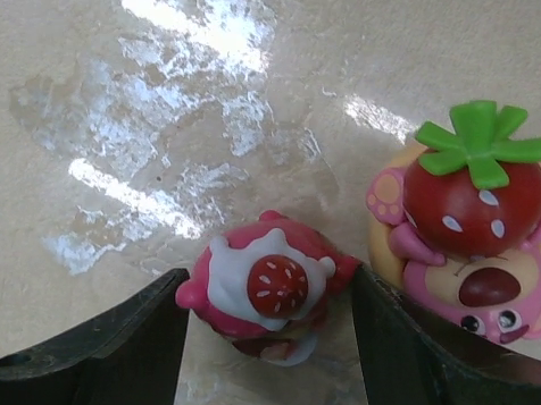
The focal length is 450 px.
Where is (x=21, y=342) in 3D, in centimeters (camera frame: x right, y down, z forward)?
(-10.0, 5.6, 17.6)

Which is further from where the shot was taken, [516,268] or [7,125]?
[7,125]

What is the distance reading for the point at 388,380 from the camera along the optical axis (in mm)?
101

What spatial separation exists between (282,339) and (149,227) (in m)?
0.072

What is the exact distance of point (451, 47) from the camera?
141mm

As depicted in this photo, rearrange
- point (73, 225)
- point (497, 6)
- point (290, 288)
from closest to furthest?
point (290, 288), point (497, 6), point (73, 225)

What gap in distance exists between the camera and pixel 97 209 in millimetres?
166

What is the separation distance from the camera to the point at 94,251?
167 millimetres

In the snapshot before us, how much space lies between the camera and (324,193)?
0.151 m

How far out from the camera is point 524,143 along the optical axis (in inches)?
3.54

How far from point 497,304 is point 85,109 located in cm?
14.7

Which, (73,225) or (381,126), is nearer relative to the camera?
(381,126)

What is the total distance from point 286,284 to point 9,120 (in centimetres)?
13.6

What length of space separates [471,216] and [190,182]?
0.096 metres

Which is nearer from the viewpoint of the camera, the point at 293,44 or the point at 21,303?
the point at 293,44

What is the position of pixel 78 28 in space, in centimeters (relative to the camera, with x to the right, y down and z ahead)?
(-6.8, -6.2, 16.2)

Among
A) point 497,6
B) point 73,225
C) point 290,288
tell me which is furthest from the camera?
point 73,225

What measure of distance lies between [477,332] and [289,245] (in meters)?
0.055

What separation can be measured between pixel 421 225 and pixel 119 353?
7.0 centimetres

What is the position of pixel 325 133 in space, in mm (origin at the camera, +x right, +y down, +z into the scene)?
(18, -23, 149)

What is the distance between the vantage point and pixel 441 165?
9.4cm

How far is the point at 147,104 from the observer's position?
159 millimetres

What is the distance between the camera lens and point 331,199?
0.493 feet
